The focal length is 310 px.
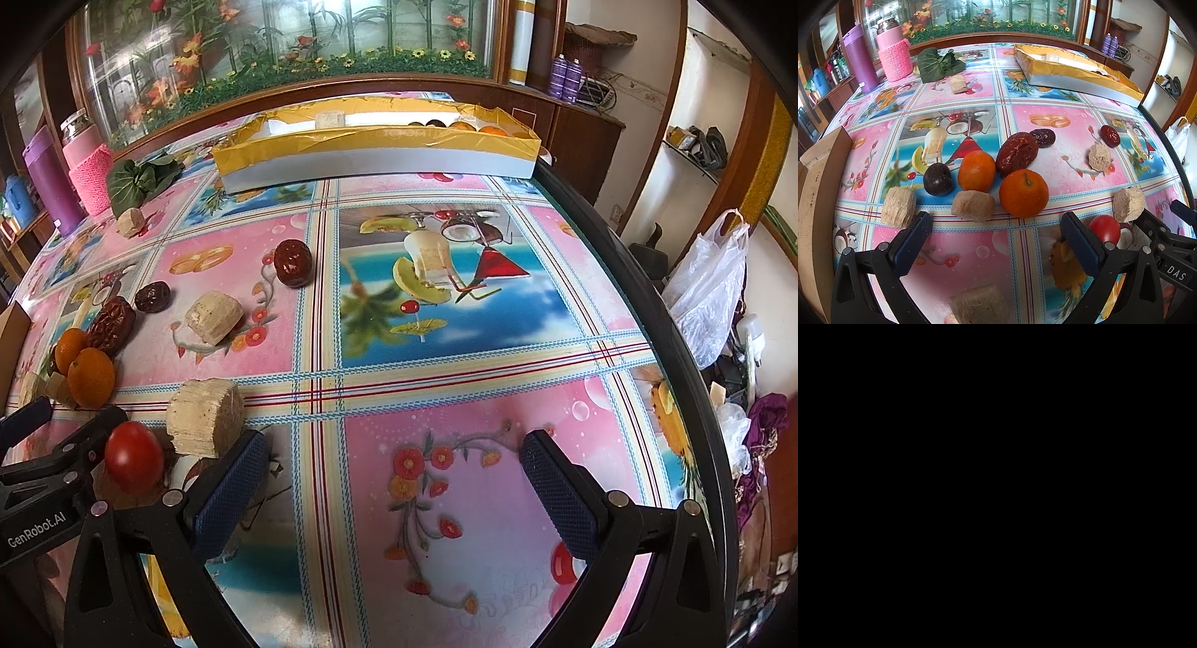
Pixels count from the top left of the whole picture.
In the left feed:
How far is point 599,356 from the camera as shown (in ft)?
0.439

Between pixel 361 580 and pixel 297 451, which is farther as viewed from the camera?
pixel 297 451

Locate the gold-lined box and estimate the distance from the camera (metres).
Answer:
(378, 149), 0.211 metres

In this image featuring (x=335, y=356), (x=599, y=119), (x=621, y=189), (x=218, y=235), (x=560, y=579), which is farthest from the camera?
(x=621, y=189)

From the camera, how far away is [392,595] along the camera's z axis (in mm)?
81

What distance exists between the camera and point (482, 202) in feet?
0.691

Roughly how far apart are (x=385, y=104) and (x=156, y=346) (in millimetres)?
383

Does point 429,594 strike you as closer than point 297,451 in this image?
Yes

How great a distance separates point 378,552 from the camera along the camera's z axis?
0.091 meters

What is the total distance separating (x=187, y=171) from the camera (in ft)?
0.970

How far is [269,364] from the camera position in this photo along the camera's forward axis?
134 millimetres

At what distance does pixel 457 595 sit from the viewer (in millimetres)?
80

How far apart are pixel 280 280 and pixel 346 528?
12.6 centimetres

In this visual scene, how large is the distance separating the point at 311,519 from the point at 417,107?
0.445 metres

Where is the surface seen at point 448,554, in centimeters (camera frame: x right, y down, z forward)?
(1.9, 7.5, 9.0)

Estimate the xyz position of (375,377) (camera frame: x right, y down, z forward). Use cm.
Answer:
(-0.8, 1.4, 13.1)

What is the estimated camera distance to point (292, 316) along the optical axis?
5.89 inches

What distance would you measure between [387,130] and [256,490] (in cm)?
24.7
